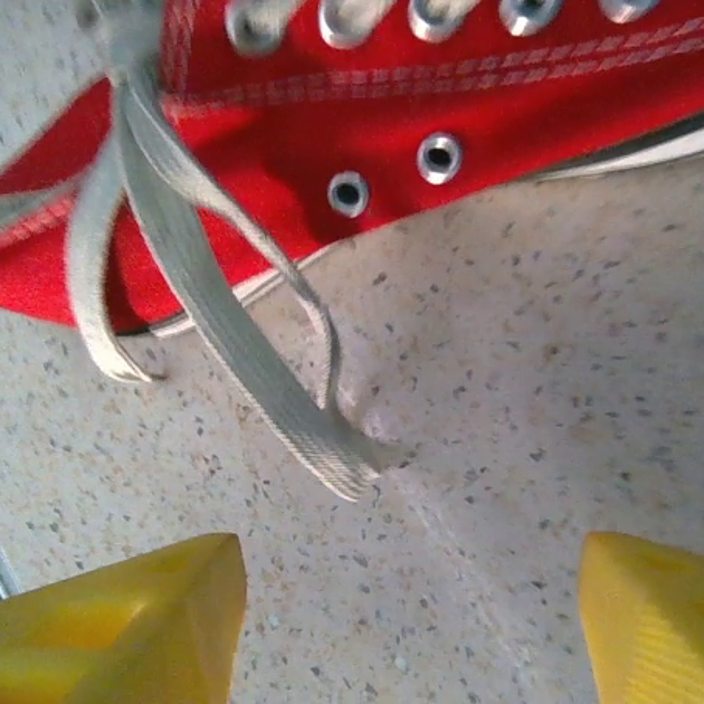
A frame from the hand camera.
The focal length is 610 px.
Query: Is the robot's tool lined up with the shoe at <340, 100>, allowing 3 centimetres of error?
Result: nope
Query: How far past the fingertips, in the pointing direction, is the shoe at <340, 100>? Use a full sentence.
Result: Measured along the approach axis, the fingertips are short of the shoe at <340, 100> by 1.8 inches.
